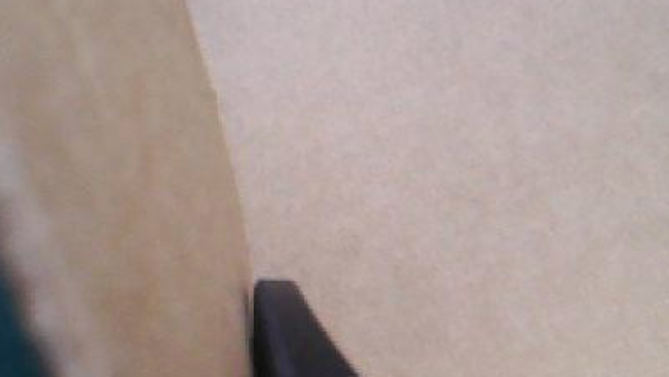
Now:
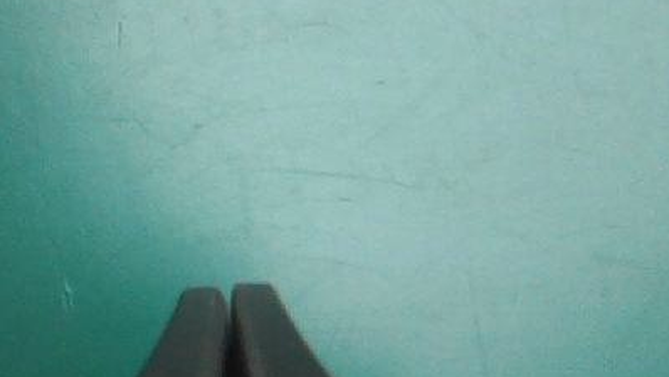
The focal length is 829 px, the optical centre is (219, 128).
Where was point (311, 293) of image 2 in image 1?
out of view
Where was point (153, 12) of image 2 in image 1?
out of view
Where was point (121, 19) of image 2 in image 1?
out of view
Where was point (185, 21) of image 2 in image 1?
out of view
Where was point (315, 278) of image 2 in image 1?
out of view
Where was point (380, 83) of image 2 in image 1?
out of view
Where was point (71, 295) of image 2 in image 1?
out of view
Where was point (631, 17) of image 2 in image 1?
out of view
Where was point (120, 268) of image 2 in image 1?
out of view
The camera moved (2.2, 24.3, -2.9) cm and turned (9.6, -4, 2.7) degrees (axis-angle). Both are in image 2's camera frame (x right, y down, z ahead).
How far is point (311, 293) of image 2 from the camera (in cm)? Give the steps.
Same point in image 1: out of view, so can't triangulate
Depth by eye ≈ 20.2 cm
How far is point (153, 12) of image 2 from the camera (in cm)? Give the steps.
Same point in image 1: out of view, so can't triangulate
Depth by eye ≈ 20.9 cm
